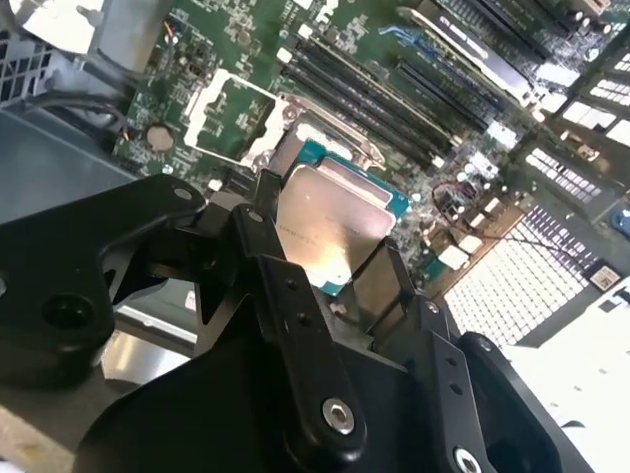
<question>Which object has the greater depth, pixel [308, 325] or pixel [387, 102]? Answer in a sentence.</question>
<answer>Pixel [387, 102] is deeper.</answer>
<question>Is pixel [190, 209] more than 40 millimeters from where the picture was taken?</question>
<answer>yes</answer>
<question>Along the viewing direction, how far away is pixel [163, 383]? Tell me briefly.</question>
<answer>About 63 millimeters.</answer>
<question>Give the depth of pixel [585, 213] relative to the camera. Answer in a sentence.</question>
<answer>I'd estimate 249 millimeters.</answer>
<question>From where this photo was taken, how far away is pixel [39, 253]? Answer in a sentence.</question>
<answer>The camera is 67 millimeters from pixel [39, 253].</answer>
